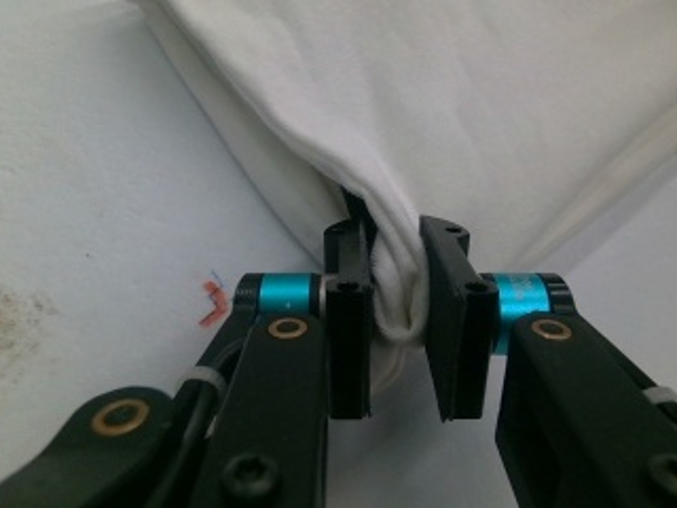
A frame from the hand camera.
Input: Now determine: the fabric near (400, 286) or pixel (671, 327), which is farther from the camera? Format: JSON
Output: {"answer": "pixel (671, 327)"}
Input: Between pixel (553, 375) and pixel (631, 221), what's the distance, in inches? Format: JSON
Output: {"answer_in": 3.9}
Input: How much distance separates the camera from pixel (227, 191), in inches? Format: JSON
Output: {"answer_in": 4.9}
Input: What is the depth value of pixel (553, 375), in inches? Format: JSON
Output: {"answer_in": 2.4}
